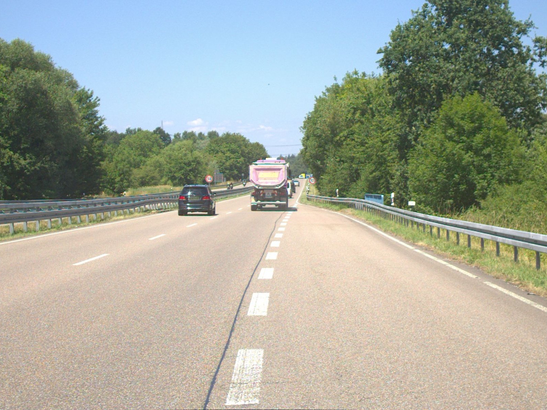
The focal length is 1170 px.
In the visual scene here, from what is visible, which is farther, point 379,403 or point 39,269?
point 39,269

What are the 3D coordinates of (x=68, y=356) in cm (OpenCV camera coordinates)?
(-186, 137, 1060)

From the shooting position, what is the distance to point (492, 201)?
137 feet

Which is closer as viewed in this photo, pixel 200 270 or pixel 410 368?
pixel 410 368

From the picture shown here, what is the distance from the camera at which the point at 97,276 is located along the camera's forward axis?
19.9 meters

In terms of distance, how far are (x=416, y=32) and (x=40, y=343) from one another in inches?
2017

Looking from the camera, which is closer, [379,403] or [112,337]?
[379,403]

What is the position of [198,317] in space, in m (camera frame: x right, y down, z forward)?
(-0.88, 1.32, 13.79)

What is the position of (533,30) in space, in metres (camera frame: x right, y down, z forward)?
(13.14, -8.80, 59.55)

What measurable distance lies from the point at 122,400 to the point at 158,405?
377 millimetres

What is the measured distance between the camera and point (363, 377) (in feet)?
31.3

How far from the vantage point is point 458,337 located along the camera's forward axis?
1221cm

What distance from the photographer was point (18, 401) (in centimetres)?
836

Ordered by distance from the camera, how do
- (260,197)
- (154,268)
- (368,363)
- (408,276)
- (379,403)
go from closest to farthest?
(379,403)
(368,363)
(408,276)
(154,268)
(260,197)

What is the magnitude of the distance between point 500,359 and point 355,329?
2.37 metres

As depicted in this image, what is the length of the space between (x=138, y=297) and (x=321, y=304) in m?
2.61

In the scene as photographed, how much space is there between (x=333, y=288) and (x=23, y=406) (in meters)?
10.3

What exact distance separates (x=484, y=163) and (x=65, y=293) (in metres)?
36.5

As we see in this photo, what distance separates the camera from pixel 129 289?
17.6 m

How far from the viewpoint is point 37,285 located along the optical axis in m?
18.2

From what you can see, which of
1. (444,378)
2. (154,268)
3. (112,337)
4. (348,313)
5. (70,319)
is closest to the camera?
(444,378)

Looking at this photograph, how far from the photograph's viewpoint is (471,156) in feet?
163

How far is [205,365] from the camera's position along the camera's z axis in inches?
399
